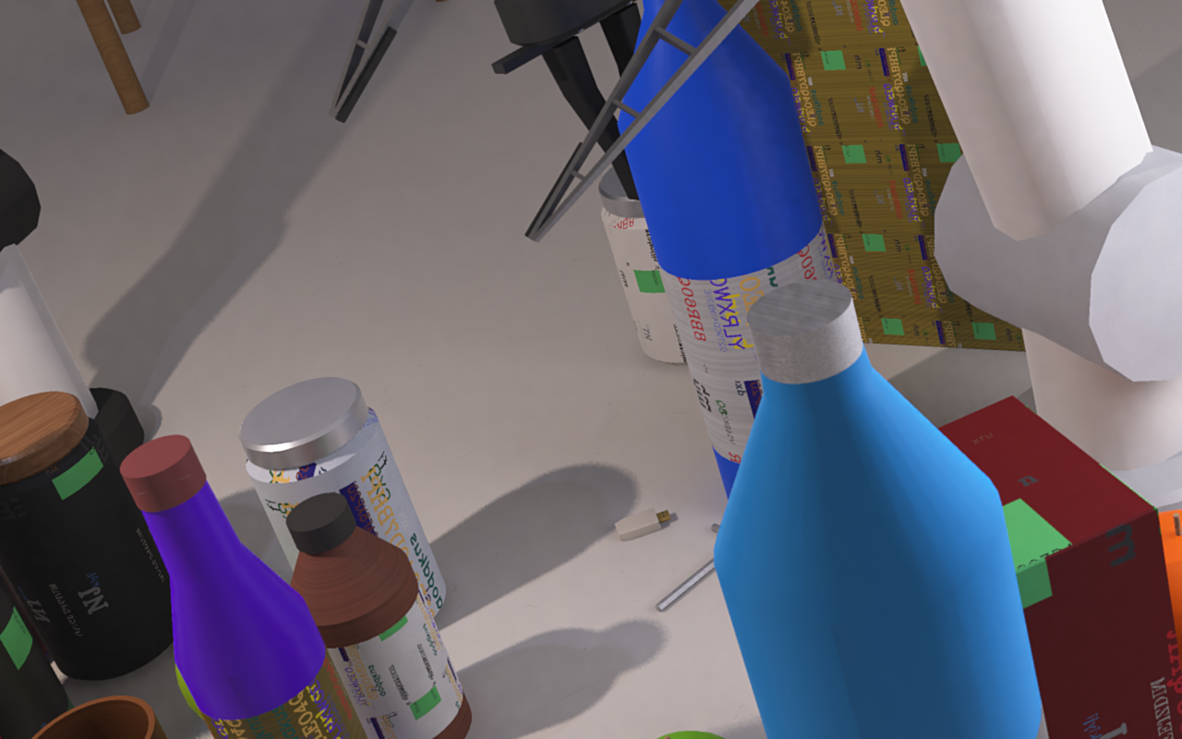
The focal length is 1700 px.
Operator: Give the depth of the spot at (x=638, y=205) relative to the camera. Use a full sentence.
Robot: Seen from the camera, the spot at (x=638, y=205) lies at a depth of 104.5 cm.
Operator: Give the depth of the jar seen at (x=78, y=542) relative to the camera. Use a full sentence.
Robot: Seen from the camera, the jar seen at (x=78, y=542) lies at a depth of 93.4 cm.
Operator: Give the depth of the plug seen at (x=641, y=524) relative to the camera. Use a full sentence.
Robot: Seen from the camera, the plug seen at (x=641, y=524) lies at a depth of 95.3 cm.
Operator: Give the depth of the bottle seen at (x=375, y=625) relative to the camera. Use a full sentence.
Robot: Seen from the camera, the bottle seen at (x=375, y=625) lies at a depth of 79.5 cm.
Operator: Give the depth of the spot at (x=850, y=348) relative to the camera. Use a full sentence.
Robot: Seen from the camera, the spot at (x=850, y=348) lies at a depth of 47.3 cm.
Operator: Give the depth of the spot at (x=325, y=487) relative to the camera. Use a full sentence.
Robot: Seen from the camera, the spot at (x=325, y=487) lies at a depth of 87.2 cm.
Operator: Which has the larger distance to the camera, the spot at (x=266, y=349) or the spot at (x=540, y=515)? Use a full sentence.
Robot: From the camera's viewpoint, the farther of the spot at (x=266, y=349) and the spot at (x=540, y=515) is the spot at (x=266, y=349).
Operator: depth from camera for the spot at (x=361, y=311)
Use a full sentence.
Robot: Looking through the camera, the spot at (x=361, y=311) is about 131.5 cm away.
